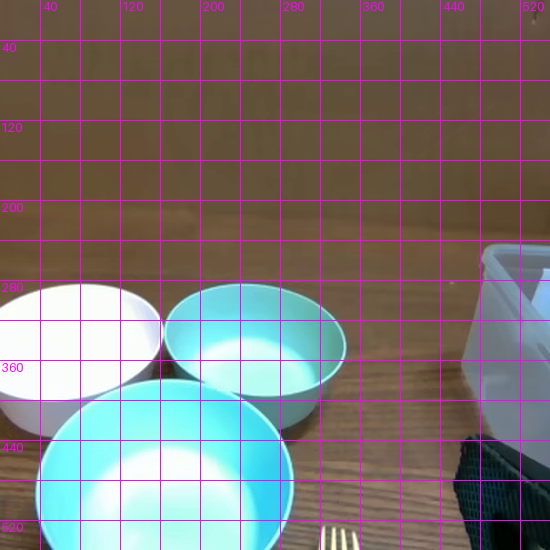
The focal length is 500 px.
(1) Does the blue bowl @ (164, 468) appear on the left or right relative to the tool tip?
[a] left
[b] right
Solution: [a] left
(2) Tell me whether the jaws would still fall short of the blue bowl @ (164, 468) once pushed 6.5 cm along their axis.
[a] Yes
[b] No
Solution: [a] Yes
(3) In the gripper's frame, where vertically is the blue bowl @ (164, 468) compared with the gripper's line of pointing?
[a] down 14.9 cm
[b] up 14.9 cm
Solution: [a] down 14.9 cm
